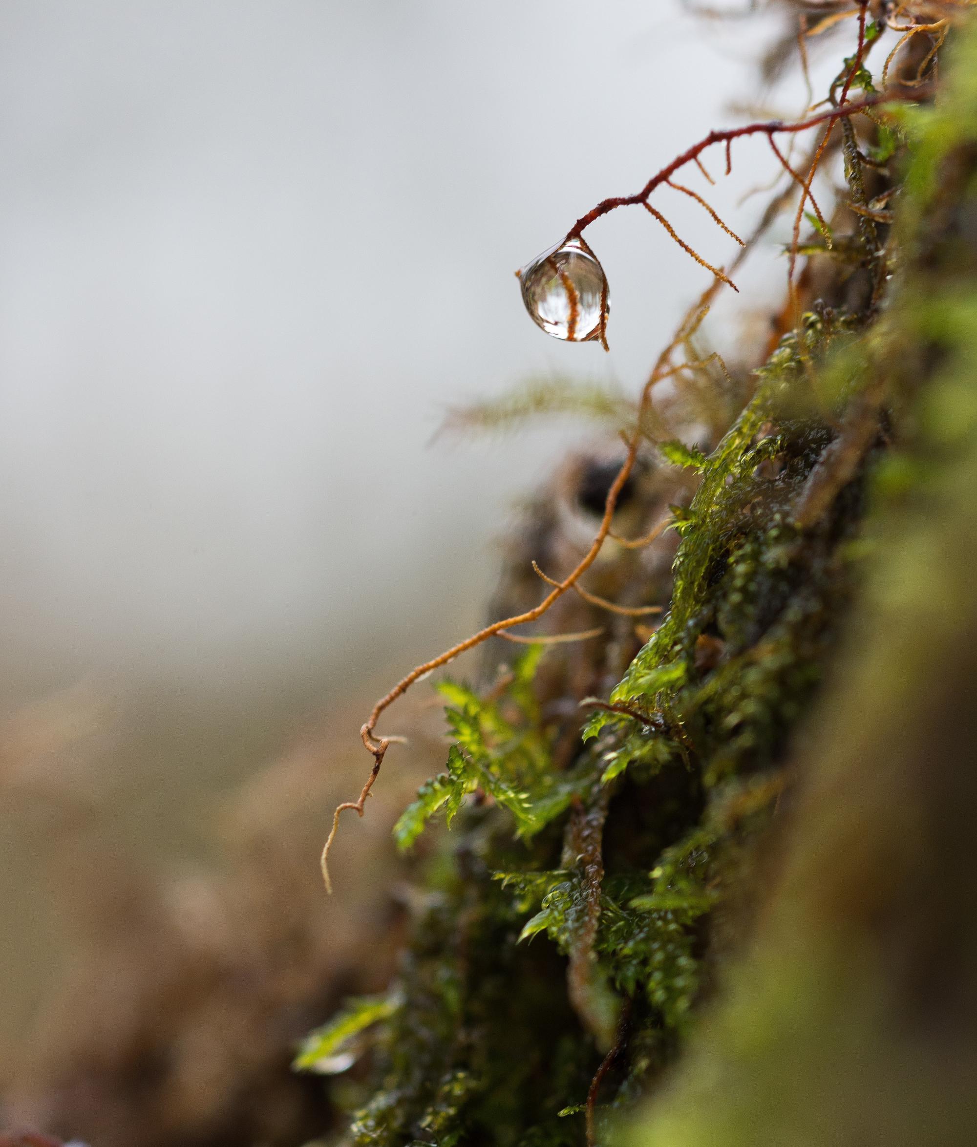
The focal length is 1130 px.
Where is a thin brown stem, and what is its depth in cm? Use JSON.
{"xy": [728, 137], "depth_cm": 4.0}
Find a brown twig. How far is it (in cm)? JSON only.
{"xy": [631, 454], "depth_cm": 4.5}
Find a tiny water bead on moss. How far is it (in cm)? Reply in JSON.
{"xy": [568, 292], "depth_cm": 4.4}
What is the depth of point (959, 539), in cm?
2.7
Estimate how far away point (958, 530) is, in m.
0.027
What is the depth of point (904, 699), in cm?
2.7
